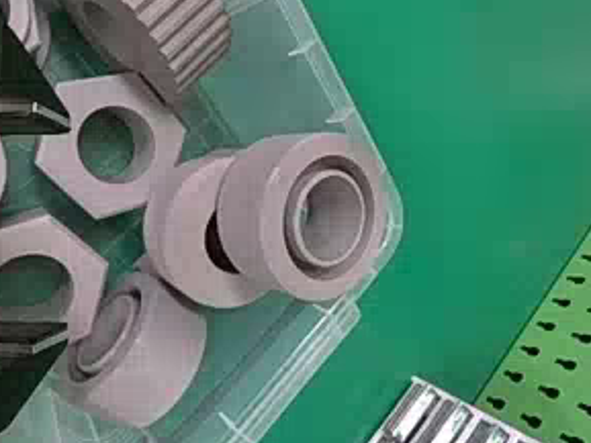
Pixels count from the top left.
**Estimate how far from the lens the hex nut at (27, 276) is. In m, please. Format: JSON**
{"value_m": 0.301}

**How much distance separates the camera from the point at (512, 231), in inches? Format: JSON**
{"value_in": 26.0}

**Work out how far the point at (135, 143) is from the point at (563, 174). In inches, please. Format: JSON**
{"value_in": 26.1}

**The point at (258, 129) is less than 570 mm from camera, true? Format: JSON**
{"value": true}

